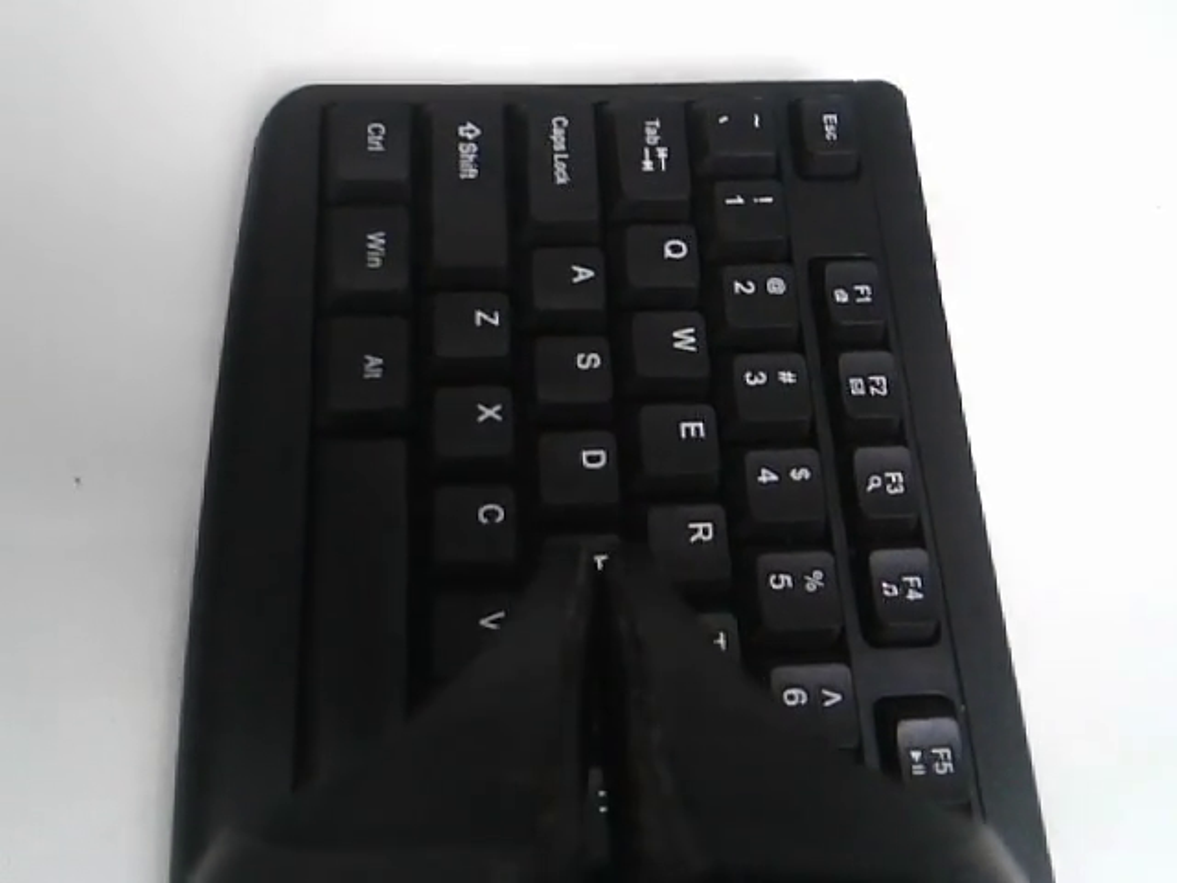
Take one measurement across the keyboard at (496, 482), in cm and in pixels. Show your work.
Physical span ≈ 14.4 cm
Opposite edges: (206, 482), (973, 482)
Span in pixels = 973 − 206 = 767 px
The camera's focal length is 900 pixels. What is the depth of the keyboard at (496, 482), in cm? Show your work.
Distance = focal length × physical span / span in pixels = 900 × 14.4 / 767 = 16.9 cm
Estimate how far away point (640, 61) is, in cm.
22.0
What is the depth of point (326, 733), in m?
0.151
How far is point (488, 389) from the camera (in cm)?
17.0
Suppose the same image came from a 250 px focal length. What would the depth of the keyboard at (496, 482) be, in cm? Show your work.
Distance = focal length × physical span / span in pixels = 250 × 14.4 / 767 = 4.7 cm
